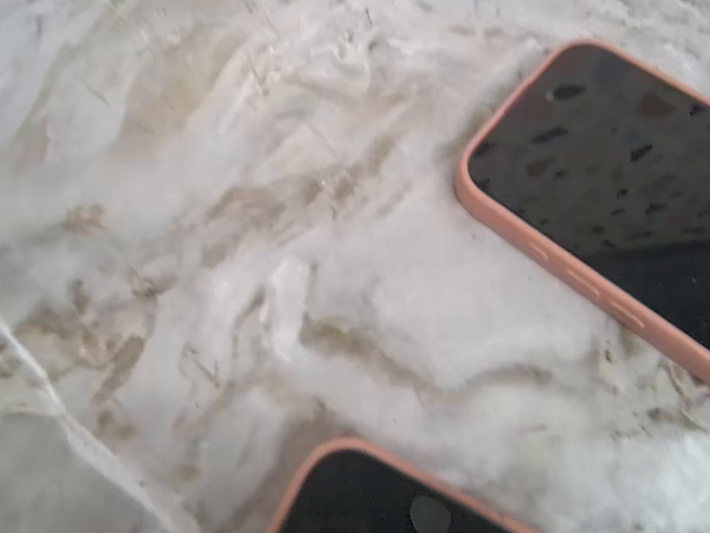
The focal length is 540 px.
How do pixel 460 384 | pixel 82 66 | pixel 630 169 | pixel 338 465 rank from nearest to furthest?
pixel 338 465, pixel 460 384, pixel 630 169, pixel 82 66

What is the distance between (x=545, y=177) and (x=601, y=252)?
0.086 ft

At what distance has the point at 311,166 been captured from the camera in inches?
7.00

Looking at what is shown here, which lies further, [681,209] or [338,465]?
[681,209]

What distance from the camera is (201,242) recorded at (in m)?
0.164

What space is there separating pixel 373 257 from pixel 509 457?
0.210 ft

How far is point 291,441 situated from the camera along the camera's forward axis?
0.139m

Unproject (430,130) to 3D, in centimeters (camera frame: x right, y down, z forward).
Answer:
(2.5, -4.2, 18.5)

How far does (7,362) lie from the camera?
0.146 metres

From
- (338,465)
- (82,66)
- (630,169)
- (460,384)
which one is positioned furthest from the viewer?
(82,66)

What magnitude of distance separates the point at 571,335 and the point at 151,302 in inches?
4.77

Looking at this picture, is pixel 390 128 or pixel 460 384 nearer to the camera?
pixel 460 384

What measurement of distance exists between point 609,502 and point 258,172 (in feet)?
0.437

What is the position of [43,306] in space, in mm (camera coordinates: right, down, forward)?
(-92, 11, 154)

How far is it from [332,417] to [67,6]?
7.17 inches

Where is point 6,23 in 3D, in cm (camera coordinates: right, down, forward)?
(-13.4, -8.6, 20.5)

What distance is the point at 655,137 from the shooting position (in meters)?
0.176

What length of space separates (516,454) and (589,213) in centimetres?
7.0

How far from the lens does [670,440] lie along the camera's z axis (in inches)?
5.68

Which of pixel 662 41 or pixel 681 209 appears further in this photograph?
pixel 662 41

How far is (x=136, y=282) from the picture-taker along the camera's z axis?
158 mm

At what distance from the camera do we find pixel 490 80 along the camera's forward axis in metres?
0.196

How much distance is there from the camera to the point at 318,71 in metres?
0.196
